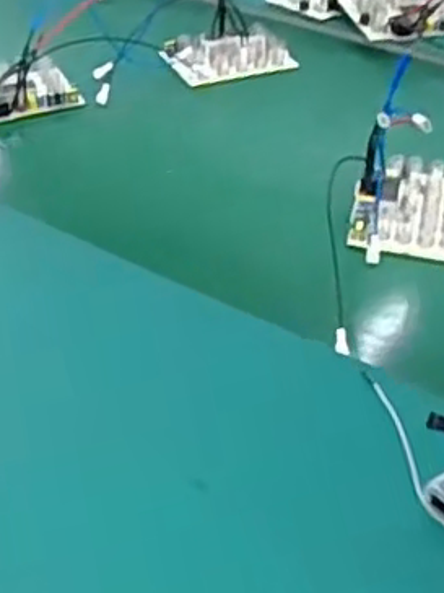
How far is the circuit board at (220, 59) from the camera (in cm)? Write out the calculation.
Opposite edges: (167, 64), (290, 53)
Real span ≈ 13.1 cm
Span in pixels = √((290 − 167)² + (64 − 53)²) = 123 px
Focal length ≈ 940 px
Depth = focal length × real span ÷ span in pixels = 940 × 13.1 ÷ 123 = 100.1 cm
